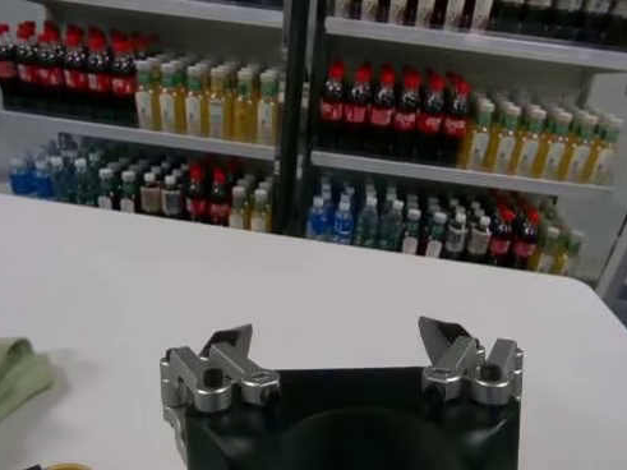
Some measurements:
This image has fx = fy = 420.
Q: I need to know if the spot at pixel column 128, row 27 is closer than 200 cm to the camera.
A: Yes.
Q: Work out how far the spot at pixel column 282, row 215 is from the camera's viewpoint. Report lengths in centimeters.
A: It's about 126 cm away.
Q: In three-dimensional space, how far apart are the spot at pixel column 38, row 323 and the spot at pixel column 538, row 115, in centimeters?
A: About 123 cm, straight-line.
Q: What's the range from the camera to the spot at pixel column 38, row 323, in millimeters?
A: 376 mm.
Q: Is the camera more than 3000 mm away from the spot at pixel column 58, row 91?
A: No.
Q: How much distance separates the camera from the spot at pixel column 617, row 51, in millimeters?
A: Roughly 1072 mm from the viewpoint.
